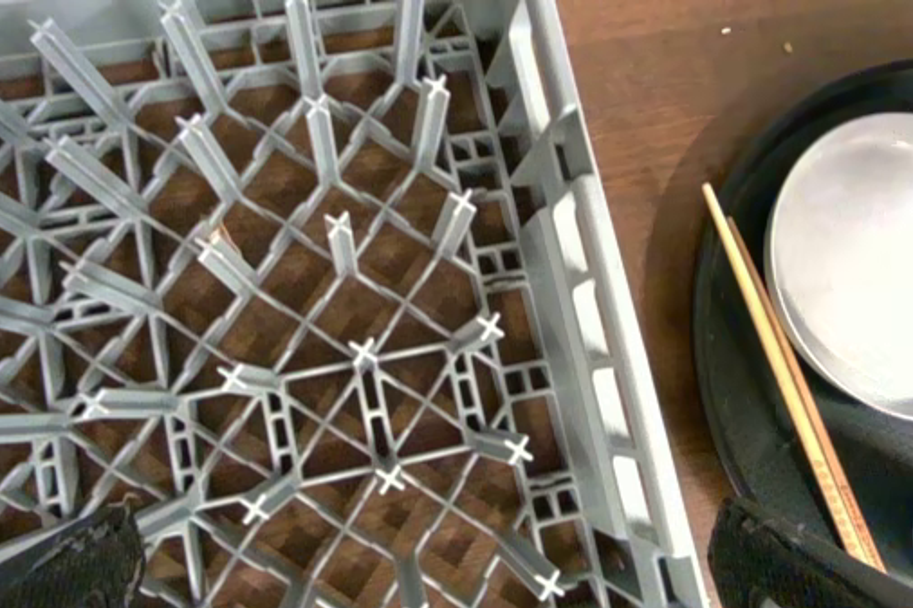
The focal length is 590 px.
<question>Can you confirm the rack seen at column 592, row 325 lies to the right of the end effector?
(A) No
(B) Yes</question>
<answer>(B)</answer>
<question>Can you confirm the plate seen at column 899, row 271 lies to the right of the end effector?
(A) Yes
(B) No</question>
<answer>(A)</answer>
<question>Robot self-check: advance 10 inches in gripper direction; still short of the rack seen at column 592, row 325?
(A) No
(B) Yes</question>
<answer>(A)</answer>
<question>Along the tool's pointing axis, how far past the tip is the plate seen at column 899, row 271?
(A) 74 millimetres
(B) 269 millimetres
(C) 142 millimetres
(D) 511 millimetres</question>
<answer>(B)</answer>
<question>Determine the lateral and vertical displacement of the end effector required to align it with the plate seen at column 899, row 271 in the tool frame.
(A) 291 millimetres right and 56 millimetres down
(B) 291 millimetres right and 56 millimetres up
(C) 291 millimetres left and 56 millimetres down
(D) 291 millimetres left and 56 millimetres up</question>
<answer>(A)</answer>
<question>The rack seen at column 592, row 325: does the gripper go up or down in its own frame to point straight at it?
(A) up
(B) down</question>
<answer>(B)</answer>
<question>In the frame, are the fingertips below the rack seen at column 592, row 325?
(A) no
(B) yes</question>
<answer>(B)</answer>
